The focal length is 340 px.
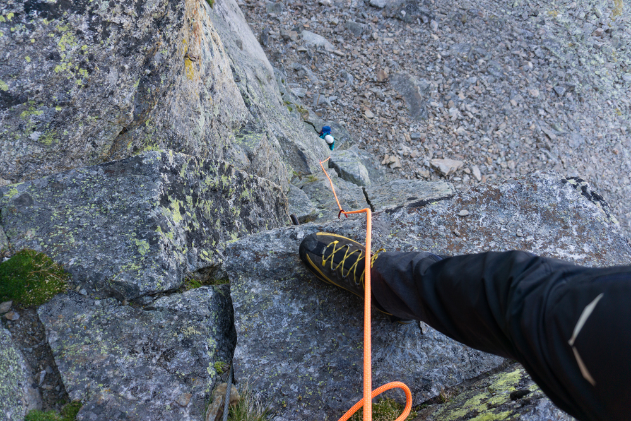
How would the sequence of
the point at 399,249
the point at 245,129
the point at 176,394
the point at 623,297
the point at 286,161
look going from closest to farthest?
the point at 623,297, the point at 176,394, the point at 399,249, the point at 245,129, the point at 286,161

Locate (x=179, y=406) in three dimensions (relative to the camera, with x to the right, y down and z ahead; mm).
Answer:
(-853, 1232, 2148)

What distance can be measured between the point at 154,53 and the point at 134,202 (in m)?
1.31

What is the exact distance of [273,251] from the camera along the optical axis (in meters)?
2.71

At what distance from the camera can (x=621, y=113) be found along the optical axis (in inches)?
405

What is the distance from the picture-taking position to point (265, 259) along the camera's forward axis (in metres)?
2.68

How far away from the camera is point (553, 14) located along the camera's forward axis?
35.2ft

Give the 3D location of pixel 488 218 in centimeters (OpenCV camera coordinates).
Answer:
(146, 6, 289)

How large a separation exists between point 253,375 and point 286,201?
2.34 m

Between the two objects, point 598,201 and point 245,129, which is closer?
point 598,201

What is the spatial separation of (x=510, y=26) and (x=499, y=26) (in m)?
0.39

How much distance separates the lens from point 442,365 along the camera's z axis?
2.43m

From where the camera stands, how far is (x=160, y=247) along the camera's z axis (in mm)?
2502

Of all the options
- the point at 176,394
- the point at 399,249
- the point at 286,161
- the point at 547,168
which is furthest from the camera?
the point at 547,168

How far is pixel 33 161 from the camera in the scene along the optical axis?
253cm

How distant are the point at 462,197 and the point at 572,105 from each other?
9.39 meters

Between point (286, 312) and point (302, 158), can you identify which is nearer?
point (286, 312)

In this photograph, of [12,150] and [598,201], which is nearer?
[12,150]

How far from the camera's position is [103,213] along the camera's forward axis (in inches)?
99.4

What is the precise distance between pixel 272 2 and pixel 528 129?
7816 millimetres

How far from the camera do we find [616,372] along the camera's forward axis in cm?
118

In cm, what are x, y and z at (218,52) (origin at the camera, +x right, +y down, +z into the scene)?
(-118, -192, 416)

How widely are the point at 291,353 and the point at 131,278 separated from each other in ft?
4.05
